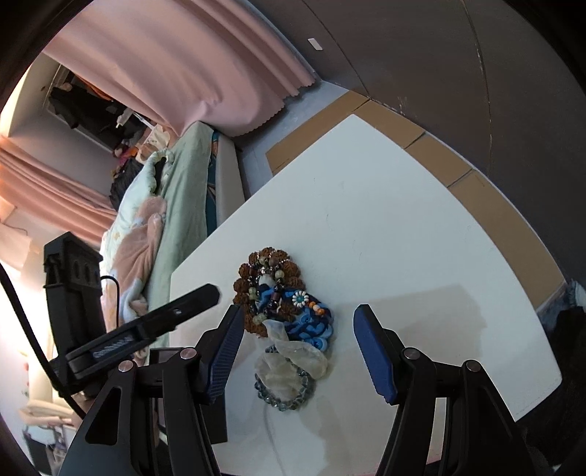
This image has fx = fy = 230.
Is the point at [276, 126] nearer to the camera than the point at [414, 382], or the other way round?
point at [414, 382]
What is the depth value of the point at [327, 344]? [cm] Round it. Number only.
17
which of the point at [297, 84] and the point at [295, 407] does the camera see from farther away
point at [297, 84]
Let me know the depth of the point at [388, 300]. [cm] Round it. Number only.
15
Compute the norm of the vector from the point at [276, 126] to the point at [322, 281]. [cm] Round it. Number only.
149
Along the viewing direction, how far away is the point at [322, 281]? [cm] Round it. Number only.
20
